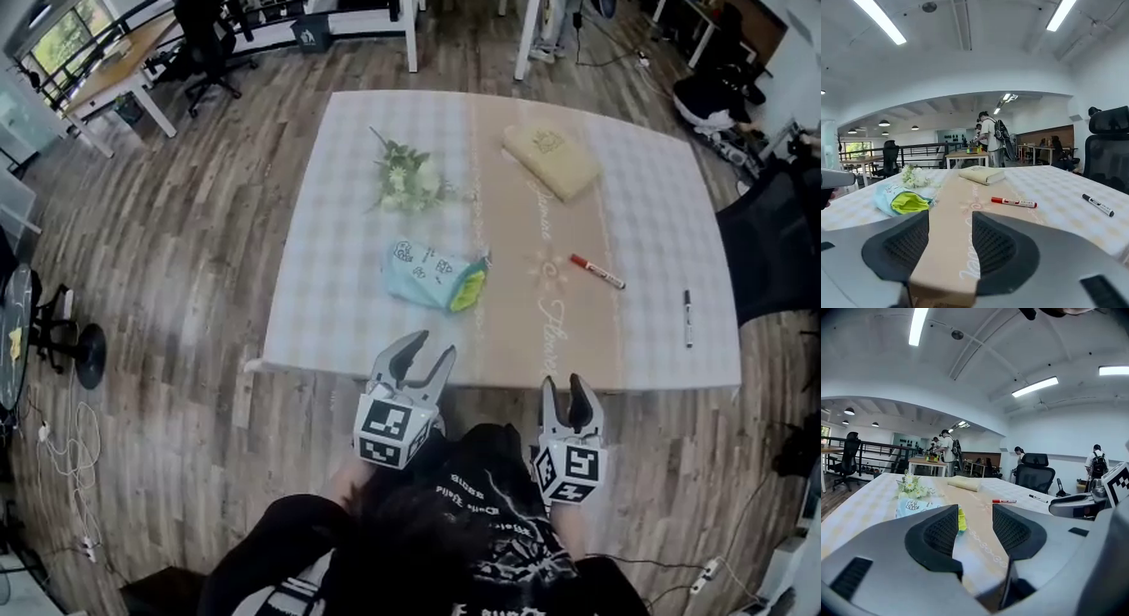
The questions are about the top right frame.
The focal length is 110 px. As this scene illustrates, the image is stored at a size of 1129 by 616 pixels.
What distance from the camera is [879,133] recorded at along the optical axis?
416.1 centimetres

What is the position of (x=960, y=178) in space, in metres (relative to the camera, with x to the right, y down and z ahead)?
(-0.080, 0.142, 0.664)

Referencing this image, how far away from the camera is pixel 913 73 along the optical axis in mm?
2574

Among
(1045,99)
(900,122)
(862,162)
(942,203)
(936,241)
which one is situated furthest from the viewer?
(900,122)

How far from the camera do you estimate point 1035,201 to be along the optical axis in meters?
0.374

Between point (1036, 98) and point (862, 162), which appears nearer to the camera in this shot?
point (862, 162)

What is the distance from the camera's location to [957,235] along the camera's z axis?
0.222 meters

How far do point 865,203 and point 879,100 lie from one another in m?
3.903

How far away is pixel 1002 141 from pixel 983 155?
1.973ft

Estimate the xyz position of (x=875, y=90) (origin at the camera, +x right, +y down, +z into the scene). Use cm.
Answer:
(-308.4, -214.6, 251.2)

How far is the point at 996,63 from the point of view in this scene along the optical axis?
264.8 centimetres

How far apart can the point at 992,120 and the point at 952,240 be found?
8.280 feet

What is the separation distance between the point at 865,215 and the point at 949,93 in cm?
307.0

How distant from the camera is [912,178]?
1.582ft

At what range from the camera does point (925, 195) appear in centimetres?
41.5

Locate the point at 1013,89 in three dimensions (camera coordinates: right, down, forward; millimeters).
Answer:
(1040, -1621, 2715)

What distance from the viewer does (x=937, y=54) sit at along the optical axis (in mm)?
2539

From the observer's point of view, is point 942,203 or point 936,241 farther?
point 942,203

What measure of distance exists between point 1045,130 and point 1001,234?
507.3 centimetres

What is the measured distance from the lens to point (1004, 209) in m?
0.335

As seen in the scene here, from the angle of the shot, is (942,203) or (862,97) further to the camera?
(862,97)

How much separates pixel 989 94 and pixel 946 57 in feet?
5.364

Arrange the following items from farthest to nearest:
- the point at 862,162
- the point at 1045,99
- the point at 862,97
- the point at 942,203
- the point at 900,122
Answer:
the point at 900,122 → the point at 1045,99 → the point at 862,97 → the point at 862,162 → the point at 942,203
